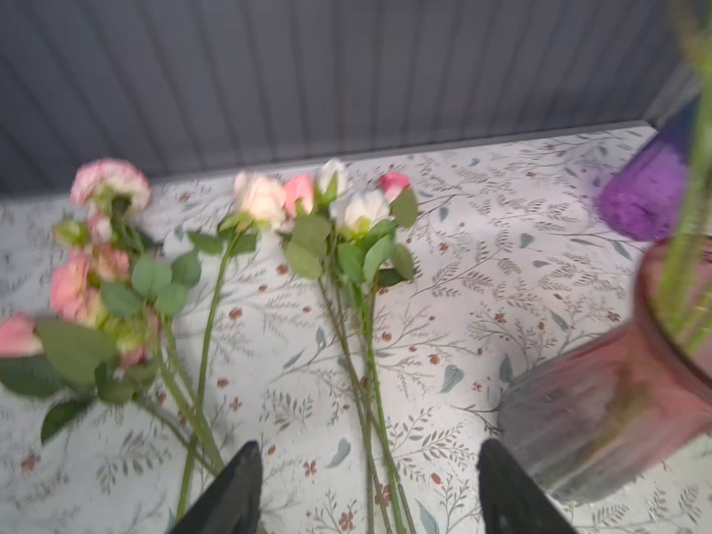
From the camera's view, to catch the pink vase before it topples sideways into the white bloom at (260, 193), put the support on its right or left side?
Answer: left
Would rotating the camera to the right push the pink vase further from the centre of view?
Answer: no
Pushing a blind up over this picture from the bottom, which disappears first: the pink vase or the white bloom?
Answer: the pink vase
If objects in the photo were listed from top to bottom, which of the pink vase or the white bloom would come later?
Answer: the pink vase
